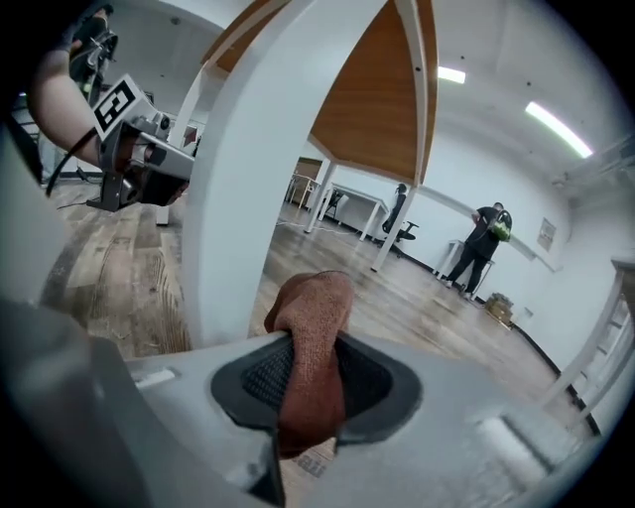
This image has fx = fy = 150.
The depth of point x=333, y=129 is 0.70 m.
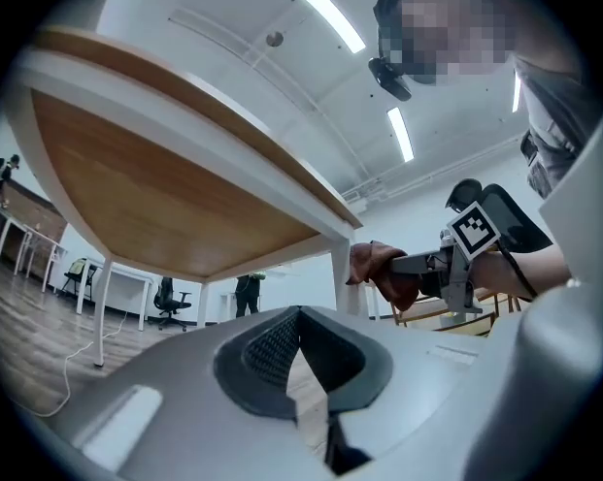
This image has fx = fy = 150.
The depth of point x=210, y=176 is 0.19 m.
